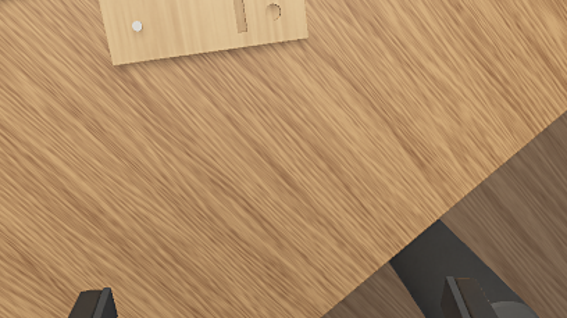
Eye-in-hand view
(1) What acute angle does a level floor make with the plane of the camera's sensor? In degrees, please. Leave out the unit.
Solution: 18
